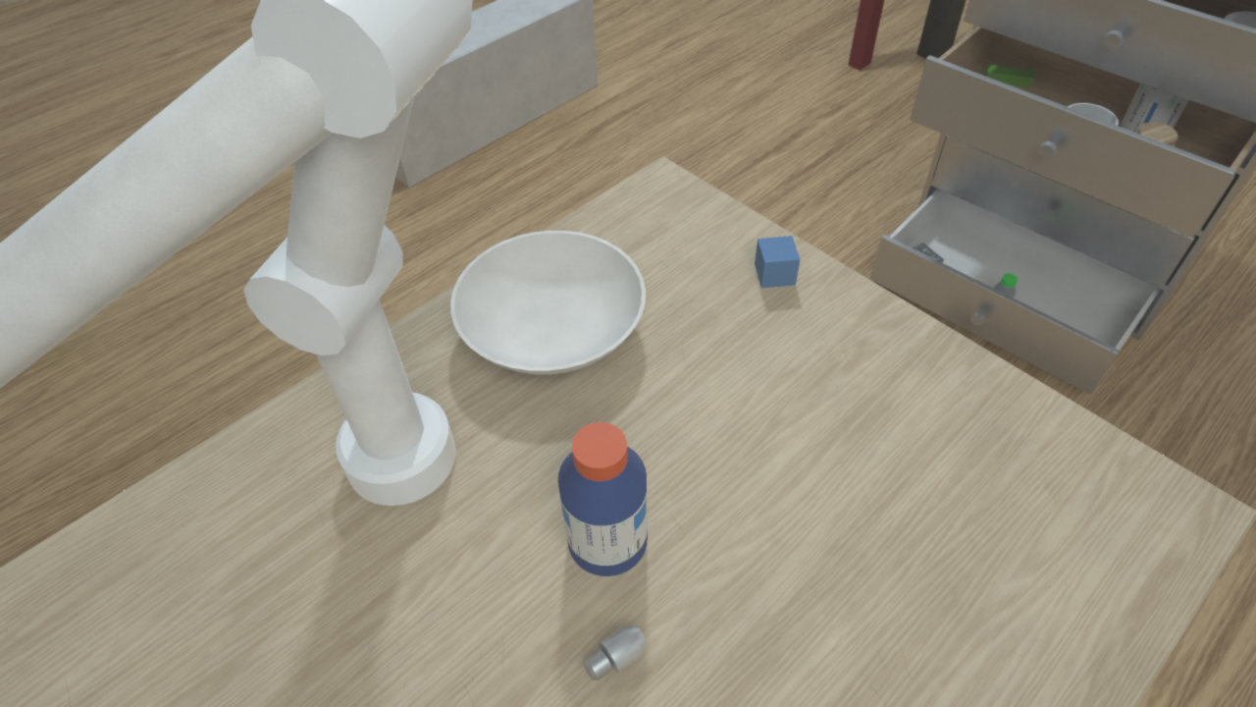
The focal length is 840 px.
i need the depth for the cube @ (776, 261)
658 millimetres
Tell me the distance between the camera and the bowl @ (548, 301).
669 millimetres
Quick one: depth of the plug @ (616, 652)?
470 millimetres
